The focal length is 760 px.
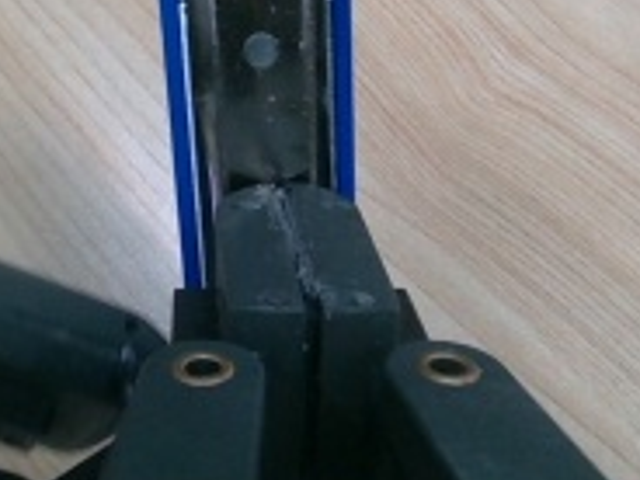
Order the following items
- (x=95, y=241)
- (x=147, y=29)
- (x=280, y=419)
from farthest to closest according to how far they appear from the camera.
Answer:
1. (x=147, y=29)
2. (x=95, y=241)
3. (x=280, y=419)

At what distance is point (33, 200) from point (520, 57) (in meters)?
0.141

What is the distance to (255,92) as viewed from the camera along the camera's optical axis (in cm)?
9.7

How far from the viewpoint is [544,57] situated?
22.3 centimetres

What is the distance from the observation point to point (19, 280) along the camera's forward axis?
0.110 metres

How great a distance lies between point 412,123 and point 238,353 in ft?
0.474

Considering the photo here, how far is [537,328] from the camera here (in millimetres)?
180

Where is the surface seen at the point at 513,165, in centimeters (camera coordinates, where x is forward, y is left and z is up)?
(20.3, -4.9, 2.0)

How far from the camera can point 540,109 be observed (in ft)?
0.700

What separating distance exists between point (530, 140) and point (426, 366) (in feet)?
0.482

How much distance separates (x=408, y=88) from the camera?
0.212 metres

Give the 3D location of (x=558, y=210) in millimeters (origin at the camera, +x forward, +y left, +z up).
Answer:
(197, -58, 8)

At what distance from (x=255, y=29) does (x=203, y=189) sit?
22 mm

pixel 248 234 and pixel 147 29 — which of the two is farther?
pixel 147 29

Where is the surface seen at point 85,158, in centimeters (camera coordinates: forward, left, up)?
(19.0, 6.1, 2.1)

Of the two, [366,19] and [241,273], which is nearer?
[241,273]

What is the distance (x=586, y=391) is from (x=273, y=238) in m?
0.111

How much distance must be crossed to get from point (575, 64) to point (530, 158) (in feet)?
0.125

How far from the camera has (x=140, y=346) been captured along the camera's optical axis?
0.118 meters

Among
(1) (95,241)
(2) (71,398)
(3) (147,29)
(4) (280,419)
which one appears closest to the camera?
(4) (280,419)

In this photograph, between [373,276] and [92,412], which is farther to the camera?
[92,412]

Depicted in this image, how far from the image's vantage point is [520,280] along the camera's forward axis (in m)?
0.186

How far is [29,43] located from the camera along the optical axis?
0.207 metres
